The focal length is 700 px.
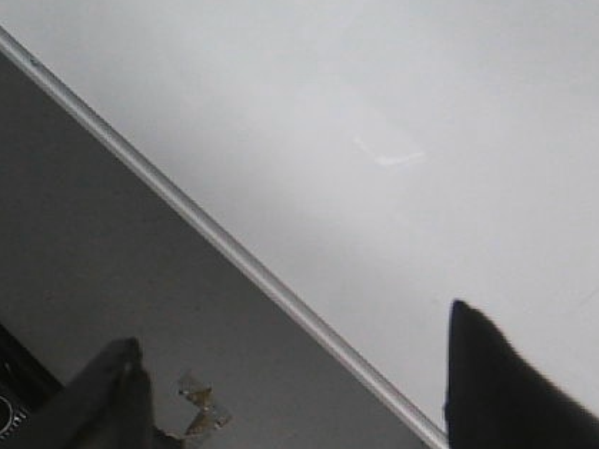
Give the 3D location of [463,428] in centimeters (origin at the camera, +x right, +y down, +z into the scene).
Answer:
(2.6, 3.2, 11.3)

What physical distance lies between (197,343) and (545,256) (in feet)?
2.34

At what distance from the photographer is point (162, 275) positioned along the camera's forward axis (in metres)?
1.01

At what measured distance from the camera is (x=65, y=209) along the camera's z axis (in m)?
1.01

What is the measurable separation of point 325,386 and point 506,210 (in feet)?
2.31

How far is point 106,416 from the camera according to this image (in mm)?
95

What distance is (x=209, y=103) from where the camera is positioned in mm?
415

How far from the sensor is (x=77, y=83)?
18.10 inches

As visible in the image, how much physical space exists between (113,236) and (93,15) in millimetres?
625

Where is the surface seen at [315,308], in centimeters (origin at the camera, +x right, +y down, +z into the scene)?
(1.0, 5.4, 45.4)

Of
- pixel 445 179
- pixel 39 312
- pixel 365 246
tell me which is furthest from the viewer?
pixel 39 312

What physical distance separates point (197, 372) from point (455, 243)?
0.68 meters

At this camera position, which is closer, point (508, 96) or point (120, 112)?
point (508, 96)

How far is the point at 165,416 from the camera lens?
97.2 cm

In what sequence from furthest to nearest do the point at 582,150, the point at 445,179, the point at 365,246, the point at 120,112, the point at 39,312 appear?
the point at 39,312 → the point at 120,112 → the point at 365,246 → the point at 445,179 → the point at 582,150

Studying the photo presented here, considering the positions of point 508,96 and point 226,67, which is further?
point 226,67

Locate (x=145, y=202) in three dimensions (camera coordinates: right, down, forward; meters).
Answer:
(-0.228, -0.033, 1.031)

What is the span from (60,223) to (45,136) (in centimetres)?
13.4

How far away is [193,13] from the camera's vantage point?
38.9cm

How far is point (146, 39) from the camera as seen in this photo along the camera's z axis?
0.41m

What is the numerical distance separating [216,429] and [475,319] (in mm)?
915

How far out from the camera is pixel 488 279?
381 millimetres

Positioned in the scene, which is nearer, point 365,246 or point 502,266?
point 502,266
